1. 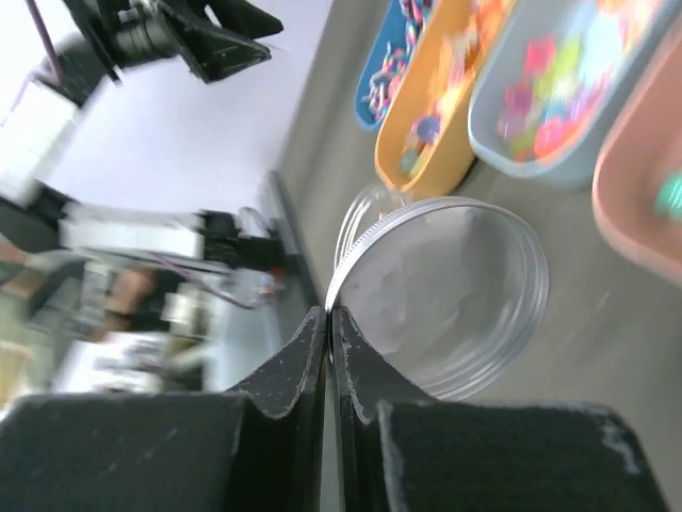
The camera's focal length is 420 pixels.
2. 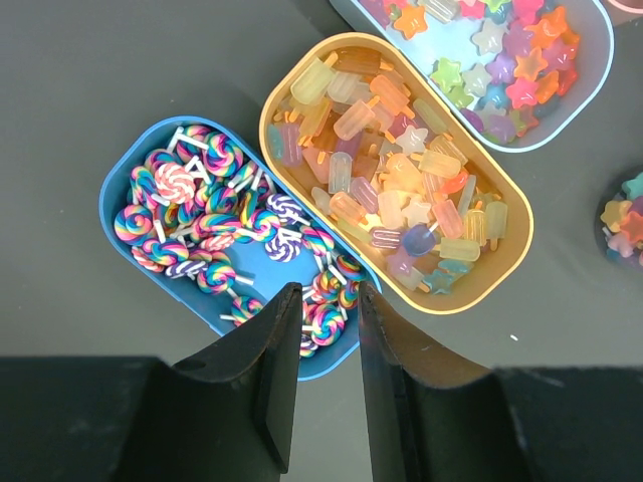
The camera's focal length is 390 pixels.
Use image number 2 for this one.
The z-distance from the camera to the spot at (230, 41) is 257 millimeters.
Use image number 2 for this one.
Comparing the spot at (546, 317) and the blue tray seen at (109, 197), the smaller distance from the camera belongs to the blue tray seen at (109, 197).
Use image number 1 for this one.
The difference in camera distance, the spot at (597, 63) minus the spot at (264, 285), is -612 millimeters.
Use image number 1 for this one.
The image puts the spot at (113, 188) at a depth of 947 millimeters.
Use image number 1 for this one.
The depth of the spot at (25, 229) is 606 millimeters.
